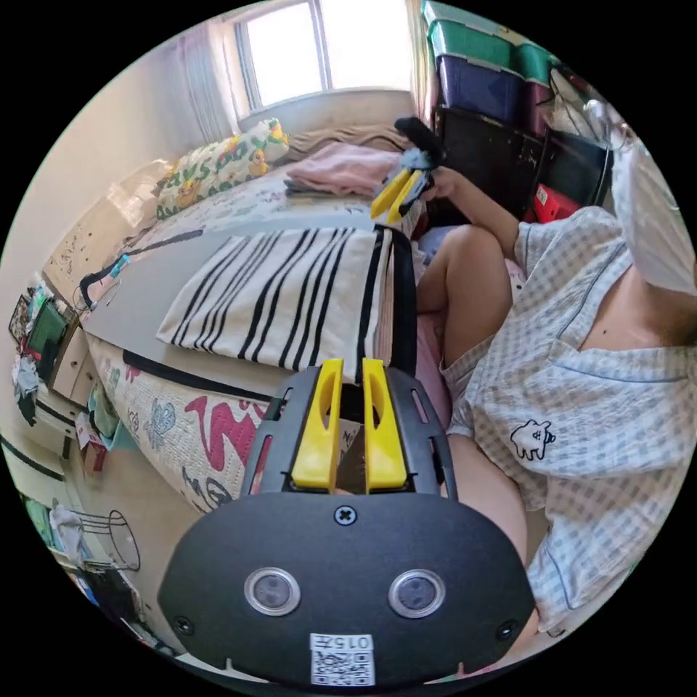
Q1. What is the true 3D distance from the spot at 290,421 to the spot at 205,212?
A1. 141.4 centimeters.

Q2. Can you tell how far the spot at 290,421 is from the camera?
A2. 8.1 centimeters.

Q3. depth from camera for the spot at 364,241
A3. 42.2 centimeters.

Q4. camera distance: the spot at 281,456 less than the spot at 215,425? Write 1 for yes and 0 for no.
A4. 1

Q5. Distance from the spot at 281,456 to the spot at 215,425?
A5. 28.4 centimeters.

